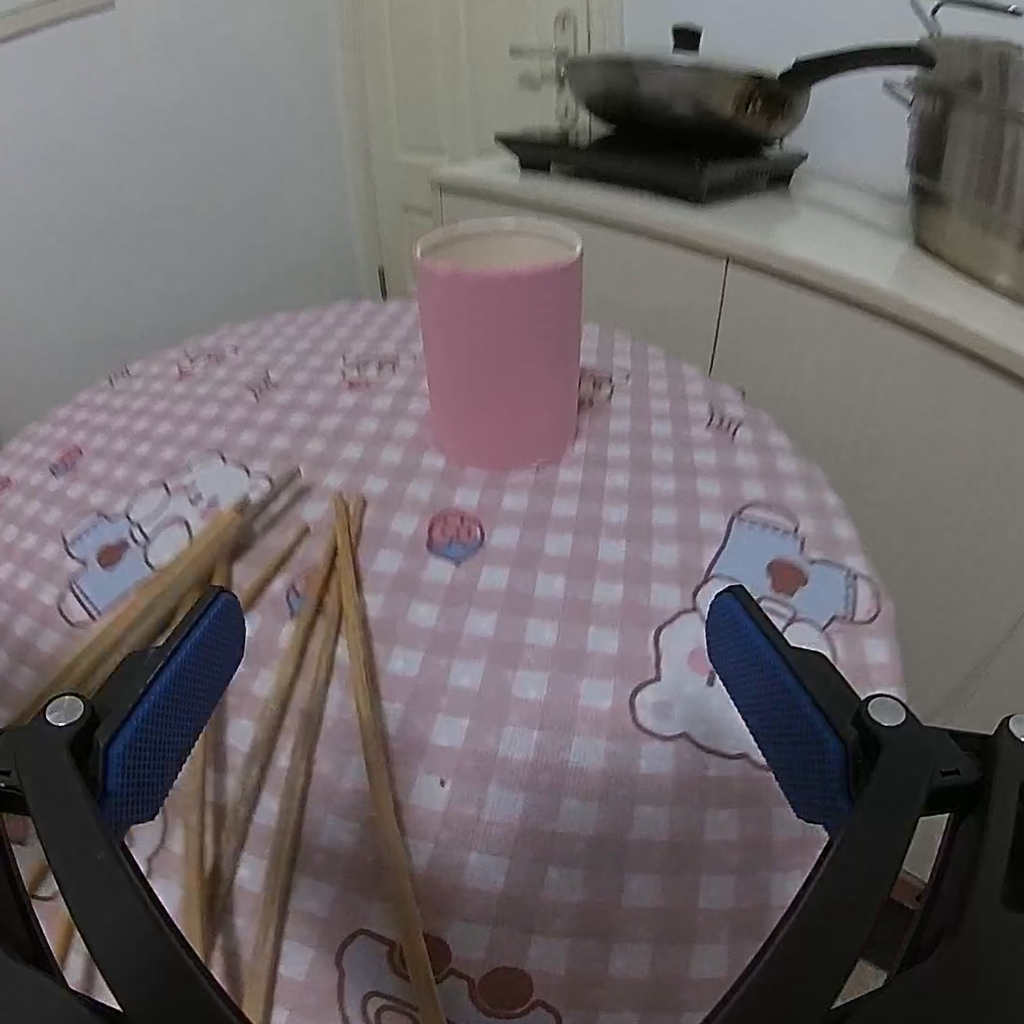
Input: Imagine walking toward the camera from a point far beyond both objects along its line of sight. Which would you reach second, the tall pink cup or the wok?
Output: The tall pink cup
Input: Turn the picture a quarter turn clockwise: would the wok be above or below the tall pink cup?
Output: Below
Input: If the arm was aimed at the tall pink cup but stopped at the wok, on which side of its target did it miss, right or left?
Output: Right
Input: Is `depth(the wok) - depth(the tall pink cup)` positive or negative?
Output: Positive
